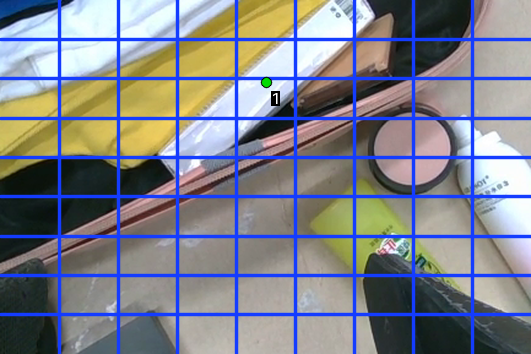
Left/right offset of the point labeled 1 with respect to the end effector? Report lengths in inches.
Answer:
Right: 0.9 inches.
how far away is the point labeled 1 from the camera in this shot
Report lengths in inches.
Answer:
12.9 inches.
